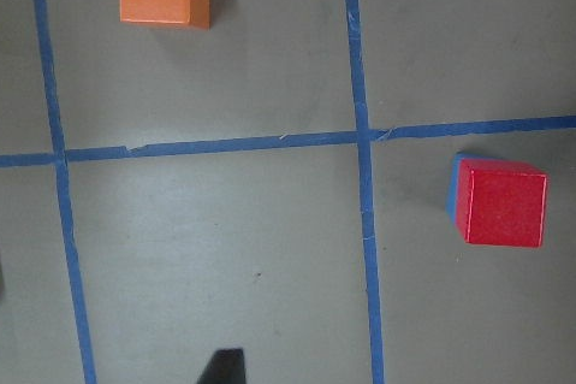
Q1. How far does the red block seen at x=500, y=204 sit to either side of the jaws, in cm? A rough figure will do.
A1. 7 cm to the right

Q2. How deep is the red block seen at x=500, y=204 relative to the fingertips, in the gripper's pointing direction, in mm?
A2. 196 mm

